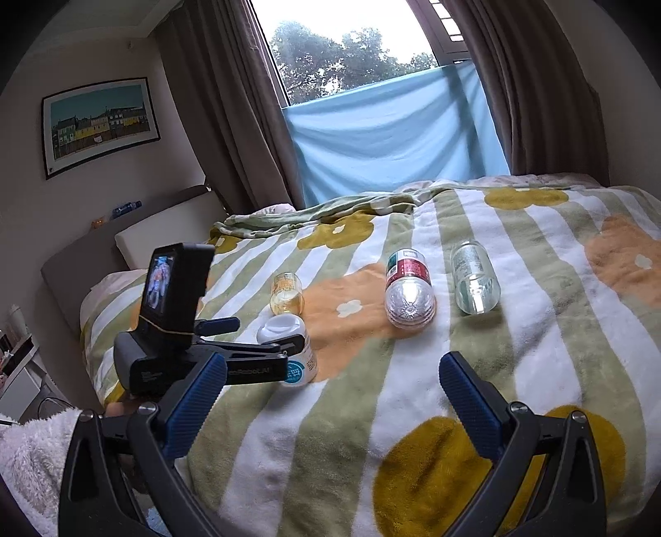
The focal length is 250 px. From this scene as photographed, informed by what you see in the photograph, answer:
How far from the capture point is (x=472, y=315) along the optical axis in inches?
11.27

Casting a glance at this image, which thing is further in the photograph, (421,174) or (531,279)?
(421,174)

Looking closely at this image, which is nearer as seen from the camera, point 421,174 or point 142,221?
point 142,221

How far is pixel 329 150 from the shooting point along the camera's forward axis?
1.204 meters

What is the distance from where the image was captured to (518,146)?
2.388ft

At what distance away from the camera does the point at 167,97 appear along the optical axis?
3.404ft

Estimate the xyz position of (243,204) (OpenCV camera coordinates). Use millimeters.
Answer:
(-489, -436, 1320)

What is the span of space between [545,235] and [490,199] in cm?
21.2

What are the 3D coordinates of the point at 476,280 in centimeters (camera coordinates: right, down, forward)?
(17.7, -0.2, 27.3)

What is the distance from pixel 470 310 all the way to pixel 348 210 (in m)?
0.622

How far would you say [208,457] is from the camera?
8.44 inches

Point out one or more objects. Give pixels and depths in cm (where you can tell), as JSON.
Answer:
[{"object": "blue cloth", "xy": [393, 137], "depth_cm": 107.4}, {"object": "headboard", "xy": [82, 247]}]

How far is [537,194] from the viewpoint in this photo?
1.487 ft

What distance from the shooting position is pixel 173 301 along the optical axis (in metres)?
0.156

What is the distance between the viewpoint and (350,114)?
107.1 cm

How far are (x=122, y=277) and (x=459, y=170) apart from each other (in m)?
1.539

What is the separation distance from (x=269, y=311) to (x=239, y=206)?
1.041m

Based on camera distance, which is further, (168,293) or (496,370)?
(496,370)
